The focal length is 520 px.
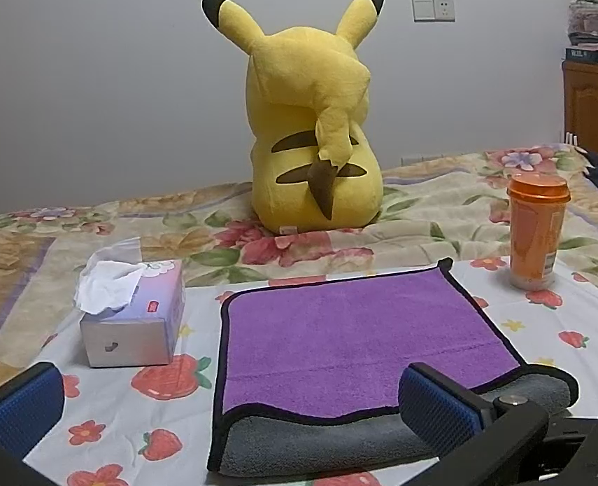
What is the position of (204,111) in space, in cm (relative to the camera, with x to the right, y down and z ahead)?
(-33.0, -46.8, 179.2)

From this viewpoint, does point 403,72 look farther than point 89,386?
Yes

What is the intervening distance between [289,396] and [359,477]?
116mm

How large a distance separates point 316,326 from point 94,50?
5.009 feet

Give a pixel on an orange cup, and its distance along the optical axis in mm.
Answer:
(536, 230), 583 mm

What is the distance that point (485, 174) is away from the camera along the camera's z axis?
1.13 metres

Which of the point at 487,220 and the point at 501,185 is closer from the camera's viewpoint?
the point at 487,220

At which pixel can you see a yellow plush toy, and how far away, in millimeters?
(315, 127), 859 millimeters

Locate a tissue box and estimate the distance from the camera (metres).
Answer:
(136, 320), 0.489 metres

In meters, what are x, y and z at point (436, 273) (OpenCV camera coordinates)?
(0.183, 0.040, 0.674)

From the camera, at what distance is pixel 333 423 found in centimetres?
39.1

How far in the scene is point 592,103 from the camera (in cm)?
175.5

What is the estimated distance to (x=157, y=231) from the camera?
0.97 meters

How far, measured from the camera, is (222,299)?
0.65m

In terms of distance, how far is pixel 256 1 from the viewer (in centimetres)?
168.8

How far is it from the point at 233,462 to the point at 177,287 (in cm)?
26.7

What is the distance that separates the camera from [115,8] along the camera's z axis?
63.63 inches

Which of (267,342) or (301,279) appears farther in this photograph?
(301,279)

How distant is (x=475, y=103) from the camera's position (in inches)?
75.60

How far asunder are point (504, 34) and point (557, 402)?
1.83 meters

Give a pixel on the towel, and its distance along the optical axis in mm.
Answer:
[360, 344], 523 mm
